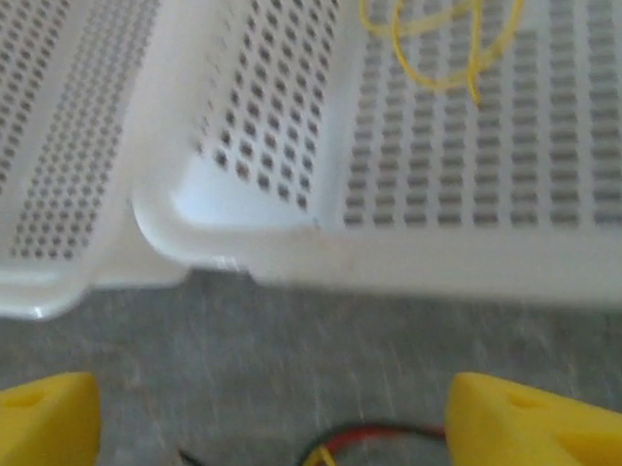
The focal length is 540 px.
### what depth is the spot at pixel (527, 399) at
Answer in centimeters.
8.4 cm.

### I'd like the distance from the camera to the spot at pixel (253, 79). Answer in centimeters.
25.1 cm.

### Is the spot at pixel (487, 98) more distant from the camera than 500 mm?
Nope.

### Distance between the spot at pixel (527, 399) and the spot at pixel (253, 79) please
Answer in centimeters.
20.2 cm.

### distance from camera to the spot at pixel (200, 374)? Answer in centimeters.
29.1 cm.

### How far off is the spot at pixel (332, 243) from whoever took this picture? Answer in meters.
0.160 m.

